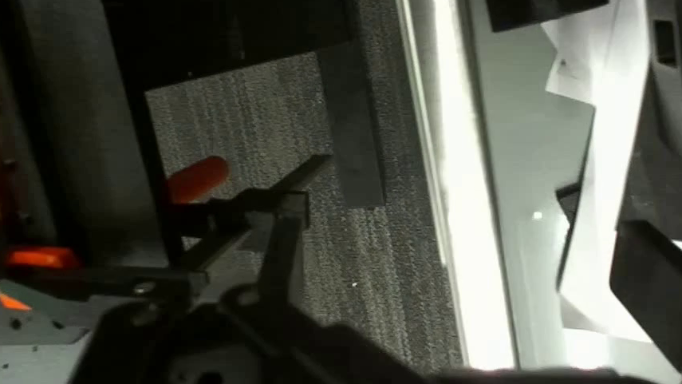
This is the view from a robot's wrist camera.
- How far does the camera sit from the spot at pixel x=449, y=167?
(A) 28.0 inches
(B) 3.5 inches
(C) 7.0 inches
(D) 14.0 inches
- C
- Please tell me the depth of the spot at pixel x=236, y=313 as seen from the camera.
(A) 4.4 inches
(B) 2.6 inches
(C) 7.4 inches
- A
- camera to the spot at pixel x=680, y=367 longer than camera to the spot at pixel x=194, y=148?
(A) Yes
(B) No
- B
